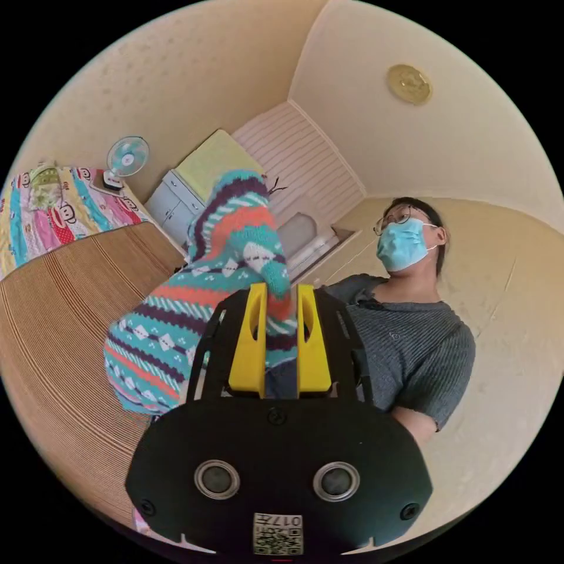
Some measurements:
Can you tell me which is farther away, the spot at (237,423) or the spot at (236,377)? Answer in JSON.
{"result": "spot at (236,377)"}
